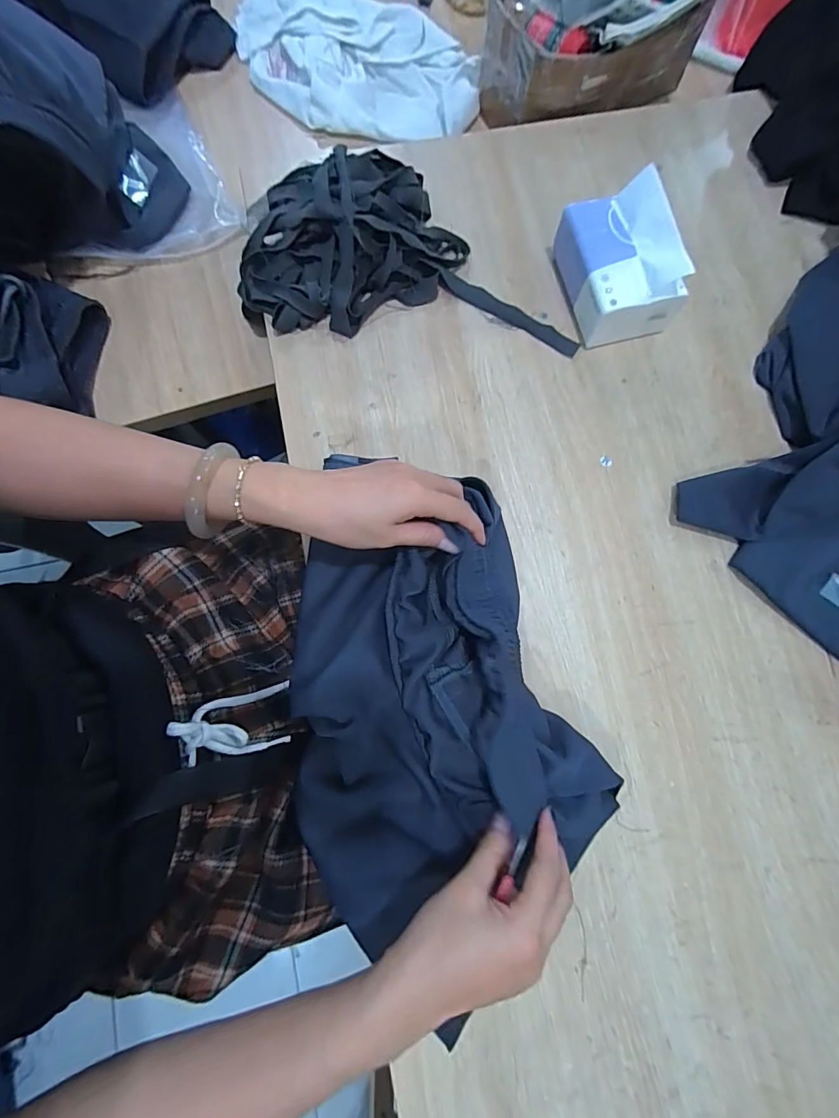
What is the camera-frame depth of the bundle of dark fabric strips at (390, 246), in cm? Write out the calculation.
Opposite edges: (243, 314), (577, 342)
Physical size across the line of sight ≈ 32.8 cm
Apparent size = √((577 - 243)² + (342 - 314)²) = 335 px
Focal length ≈ 450 px
Depth = focal length · physical size / apparent size = 450 · 32.8 / 335 = 44.1 cm
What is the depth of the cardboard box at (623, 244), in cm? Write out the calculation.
Opposite edges: (597, 198), (649, 335)
Physical size across the line of sight ≈ 14.1 cm
Apparent size = √((649 - 597)² + (335 - 198)²) = 147 px
Depth = focal length · physical size / apparent size = 450 · 14.1 / 147 = 43.2 cm
